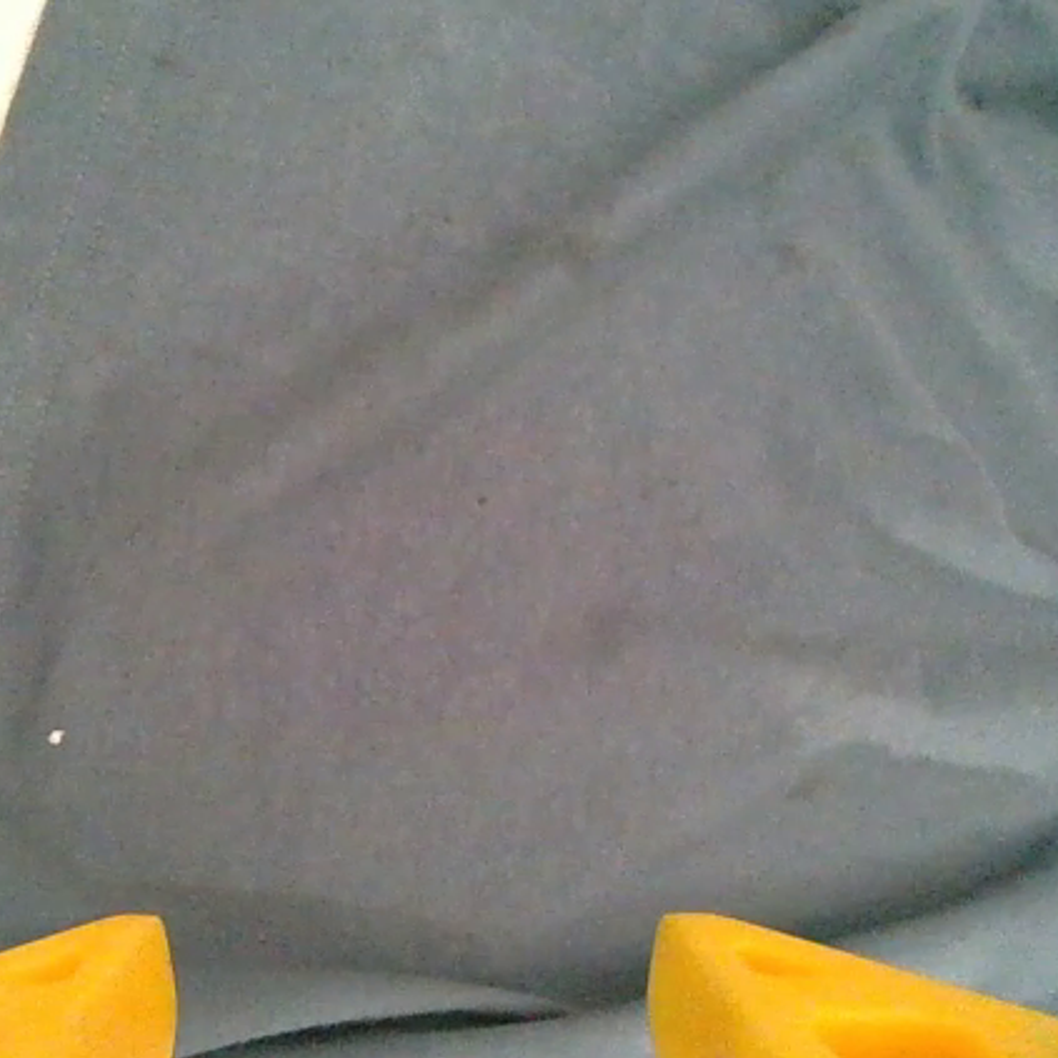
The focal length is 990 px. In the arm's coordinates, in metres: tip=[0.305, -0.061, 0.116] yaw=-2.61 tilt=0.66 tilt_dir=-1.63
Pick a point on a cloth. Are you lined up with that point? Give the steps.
Cloth: at (536, 476)
Going straight down, the gripper lands at: (205, 828)
Gap right in the picture ≈ 0.071 m
Gap up in the picture ≈ 0.072 m
Picture right, in the arm's axes = (cos(yaw), sin(yaw)) = (cos(-2.61), sin(-2.61)) = (-0.862, -0.507)
Picture up, in the arm's axes = (-sin(yaw), cos(yaw)) = (0.507, -0.862)
Move = gap right · picture right + gap up · picture up = 0.071 · (-0.862, -0.507) + 0.072 · (0.507, -0.862) = (-0.025, -0.098) m
Target = tip + move = (0.305, -0.061) + (-0.025, -0.098) = (0.280, -0.159) m
Distance to move = √((-0.025)² + (-0.098)²) = 0.101 m
Lined up (within 0.02 m)? 0.101 ≥ 0.02, so no
